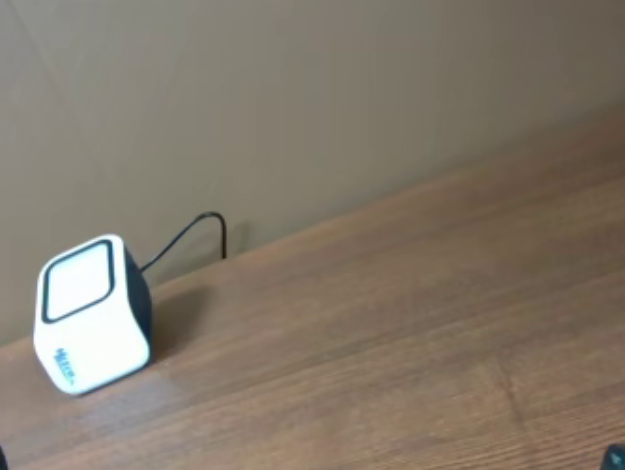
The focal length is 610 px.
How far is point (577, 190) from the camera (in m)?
0.49
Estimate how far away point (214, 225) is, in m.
0.65
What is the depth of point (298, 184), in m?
0.63
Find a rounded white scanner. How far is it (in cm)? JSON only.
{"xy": [94, 294], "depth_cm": 52.0}
